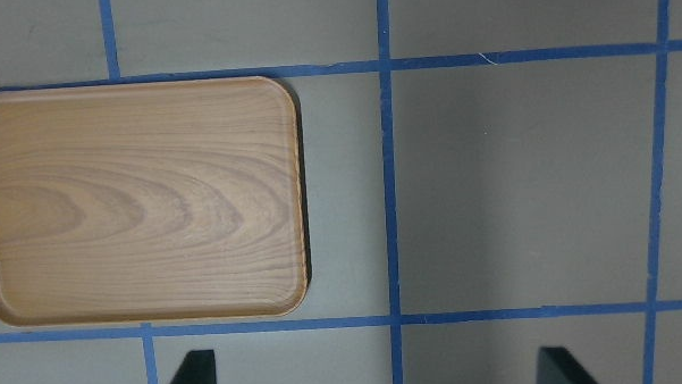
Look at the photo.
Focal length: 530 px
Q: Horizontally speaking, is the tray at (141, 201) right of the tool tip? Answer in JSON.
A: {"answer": false}
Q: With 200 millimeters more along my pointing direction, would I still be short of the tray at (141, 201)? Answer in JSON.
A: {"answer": true}
